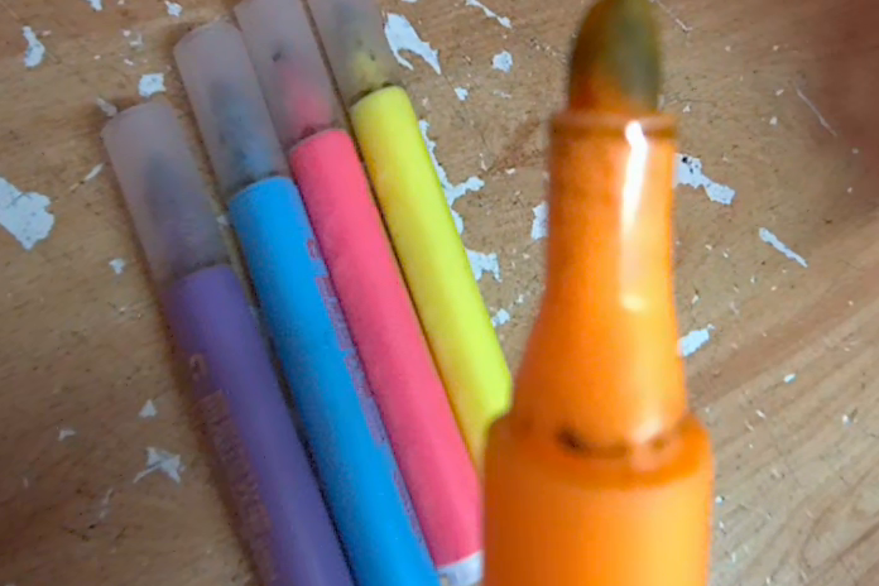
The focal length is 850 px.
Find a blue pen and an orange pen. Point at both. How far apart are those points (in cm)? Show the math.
Blue pen: at (225, 92), depth: about 18.9 cm
Orange pen: at (595, 471), depth: about 4.9 cm
Gap in the image plane: about 8.5 cm
Depth gap = 18.9 - 4.9 = 14.0 cm
Straight-line distance = sqrt(gap in the image plane^2 + depth gap^2) = sqrt(8.5^2 + 14.0^2) = 16.4 cm
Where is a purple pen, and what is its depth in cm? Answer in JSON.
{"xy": [233, 382], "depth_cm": 17.2}
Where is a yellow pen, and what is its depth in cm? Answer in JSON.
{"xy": [452, 313], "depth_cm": 19.7}
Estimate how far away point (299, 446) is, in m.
0.18
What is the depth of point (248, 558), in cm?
17.5
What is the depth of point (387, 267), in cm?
19.4
